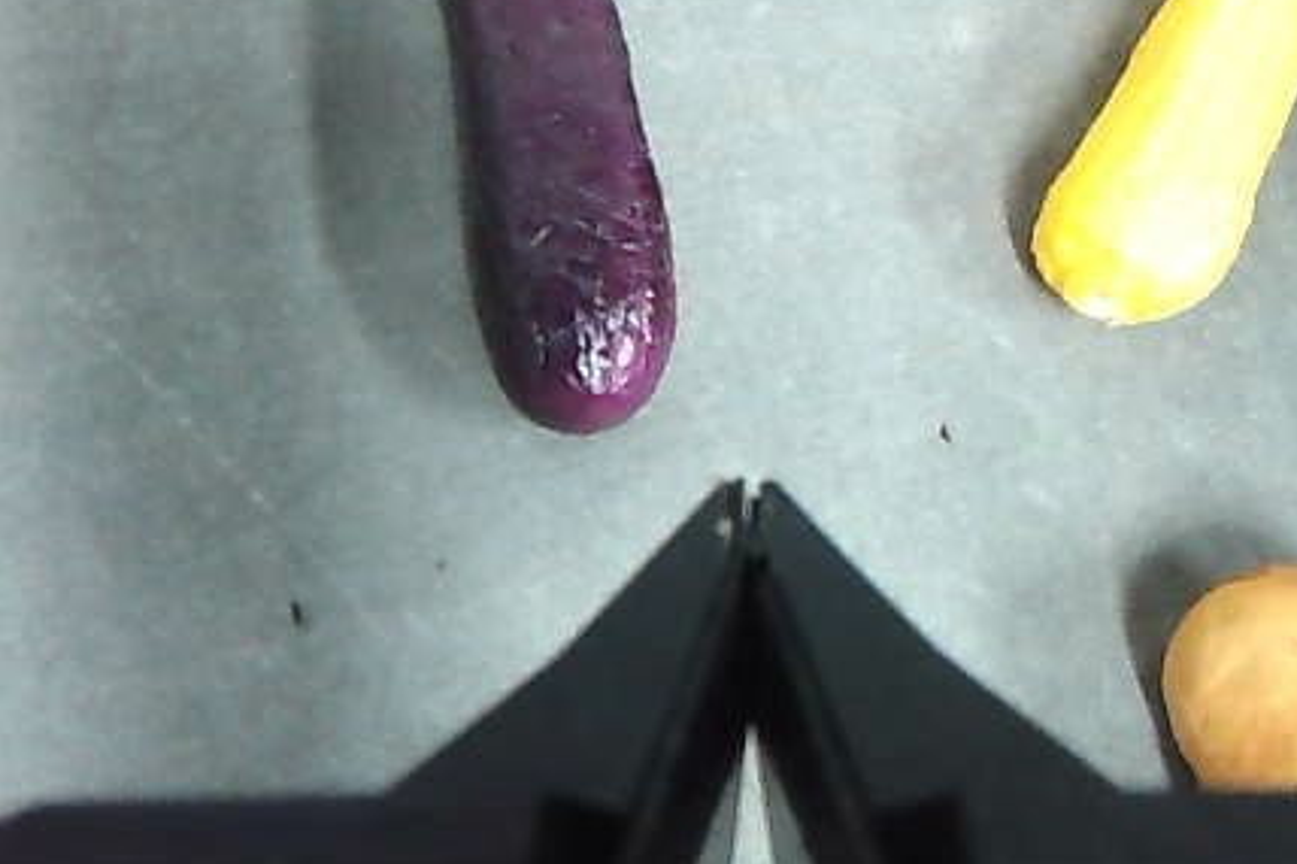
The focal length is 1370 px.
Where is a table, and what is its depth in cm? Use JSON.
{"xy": [62, 128], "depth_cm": 28.9}
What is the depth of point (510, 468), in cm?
29.4
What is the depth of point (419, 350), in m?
0.296
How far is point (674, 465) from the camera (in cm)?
30.4
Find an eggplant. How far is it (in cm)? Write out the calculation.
Location: (546, 101)
Endpoints: (455, 91), (629, 66)
Apparent size = sqrt((629 - 455)**2 + (91 - 66)**2) = 176 px
Physical size ~ 3.8 cm
Depth = focal length * physical size / apparent size = 1370 * 3.8 / 176 = 29.6 cm
